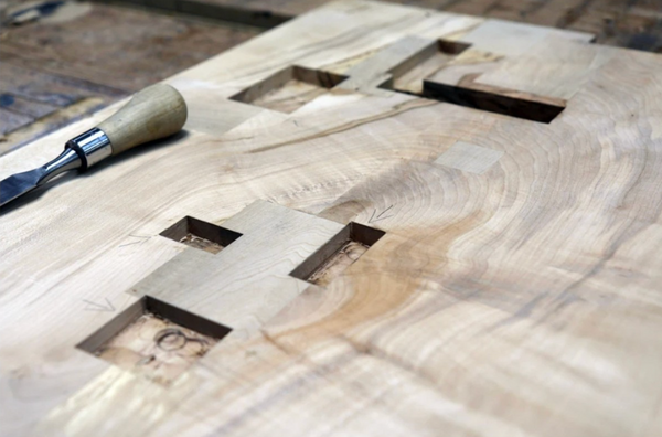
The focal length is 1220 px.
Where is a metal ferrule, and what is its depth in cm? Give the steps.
Location: (91, 147)
Edge pixels: (66, 147), (110, 145)
Span in the image = √((110 - 66)² + (147 - 145)²) = 44 px
Actual span ≈ 3.0 cm
Depth = focal length · actual span / span in the image = 1220 · 3.0 / 44 = 83.2 cm
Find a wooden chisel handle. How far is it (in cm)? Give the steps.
Location: (134, 125)
Edge pixels: (77, 153), (182, 98)
Span in the image = √((182 - 77)² + (153 - 98)²) = 119 px
Actual span ≈ 8.3 cm
Depth = focal length · actual span / span in the image = 1220 · 8.3 / 119 = 85.1 cm
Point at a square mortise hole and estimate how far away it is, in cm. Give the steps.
Location: (155, 339)
Edge pixels: (77, 345), (228, 332)
Span in the image = √((228 - 77)² + (345 - 332)²) = 152 px
Actual span ≈ 8.8 cm
Depth = focal length · actual span / span in the image = 1220 · 8.8 / 152 = 70.6 cm
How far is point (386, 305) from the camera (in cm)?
70.2
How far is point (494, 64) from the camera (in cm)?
102.6
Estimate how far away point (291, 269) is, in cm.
73.1
